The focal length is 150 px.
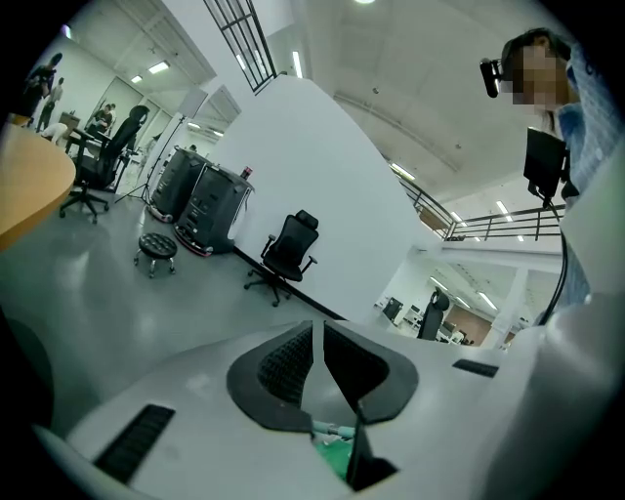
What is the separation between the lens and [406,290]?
4.860m

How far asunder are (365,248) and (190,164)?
279.7 cm

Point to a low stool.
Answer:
(156, 247)

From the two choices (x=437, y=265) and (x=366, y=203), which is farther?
(x=437, y=265)

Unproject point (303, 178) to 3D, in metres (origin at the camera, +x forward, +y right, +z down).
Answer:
(2.099, -0.175, -1.069)

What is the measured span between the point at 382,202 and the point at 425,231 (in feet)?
9.012

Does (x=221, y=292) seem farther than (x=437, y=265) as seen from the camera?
No

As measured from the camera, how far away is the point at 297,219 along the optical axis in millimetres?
2046

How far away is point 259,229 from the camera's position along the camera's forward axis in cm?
216.7

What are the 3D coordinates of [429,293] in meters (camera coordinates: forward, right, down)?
(5.026, 4.692, 1.842)

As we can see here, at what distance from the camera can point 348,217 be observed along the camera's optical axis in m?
2.137

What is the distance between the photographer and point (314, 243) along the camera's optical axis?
2.168 metres

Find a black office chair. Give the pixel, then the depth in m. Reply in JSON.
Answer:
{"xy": [291, 255], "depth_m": 2.034}

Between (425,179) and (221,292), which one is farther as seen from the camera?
(425,179)

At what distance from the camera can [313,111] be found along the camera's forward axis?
79.12 inches

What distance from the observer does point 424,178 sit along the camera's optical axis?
17.746 feet

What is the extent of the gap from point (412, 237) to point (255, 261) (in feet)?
8.358

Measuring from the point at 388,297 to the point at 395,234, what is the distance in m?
3.656

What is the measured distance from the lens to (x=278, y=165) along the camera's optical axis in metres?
2.085
